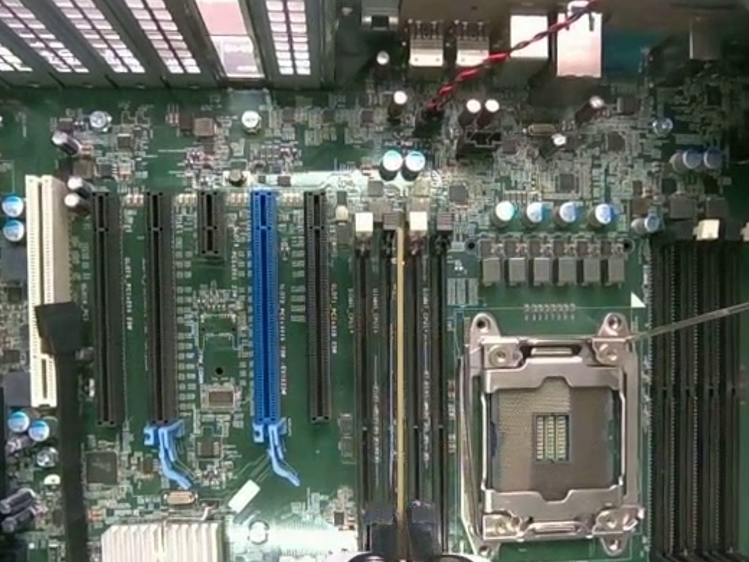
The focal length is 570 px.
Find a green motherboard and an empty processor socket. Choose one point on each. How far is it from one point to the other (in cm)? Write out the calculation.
Green motherboard: pixel (228, 339), depth ≈ 22.7 cm
Empty processor socket: pixel (549, 433), depth ≈ 23.4 cm
Gap across the image ≈ 13.7 cm
Depth gap = 23.4 - 22.7 = 0.7 cm
Total distance = sqrt(gap across the image^2 + depth gap^2) = sqrt(13.7^2 + 0.7^2) = 13.7 cm
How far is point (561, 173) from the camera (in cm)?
23.4
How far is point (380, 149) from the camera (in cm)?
23.0
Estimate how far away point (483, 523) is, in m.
0.230
